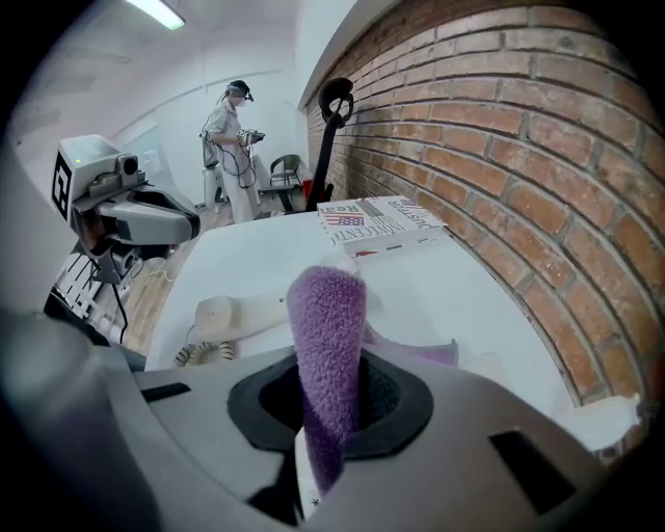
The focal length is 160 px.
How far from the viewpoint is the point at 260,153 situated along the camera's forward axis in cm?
216.4

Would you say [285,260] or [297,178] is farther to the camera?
[297,178]

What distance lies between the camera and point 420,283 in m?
0.231

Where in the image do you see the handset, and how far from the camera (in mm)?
(242, 311), 159 mm

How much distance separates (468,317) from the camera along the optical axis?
0.597 feet

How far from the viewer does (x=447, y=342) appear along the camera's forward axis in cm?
16.0

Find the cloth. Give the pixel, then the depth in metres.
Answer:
(327, 333), 0.066 metres

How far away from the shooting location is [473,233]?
0.268 meters

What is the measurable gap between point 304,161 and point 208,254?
9.143 ft

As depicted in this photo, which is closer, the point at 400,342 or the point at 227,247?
the point at 400,342

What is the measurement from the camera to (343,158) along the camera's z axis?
0.898m

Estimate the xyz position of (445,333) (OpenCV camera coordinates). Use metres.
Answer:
(0.142, 0.088, 0.170)

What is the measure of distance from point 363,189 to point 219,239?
0.669m

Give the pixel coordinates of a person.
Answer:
(232,121)

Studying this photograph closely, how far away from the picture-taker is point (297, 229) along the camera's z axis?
0.342 metres

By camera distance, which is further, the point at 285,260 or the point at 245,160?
the point at 245,160

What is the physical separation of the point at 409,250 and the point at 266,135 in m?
2.988

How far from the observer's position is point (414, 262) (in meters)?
0.265

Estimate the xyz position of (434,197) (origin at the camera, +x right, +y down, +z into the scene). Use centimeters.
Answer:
(25.8, -17.5, 34.9)

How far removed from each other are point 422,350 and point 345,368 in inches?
5.70
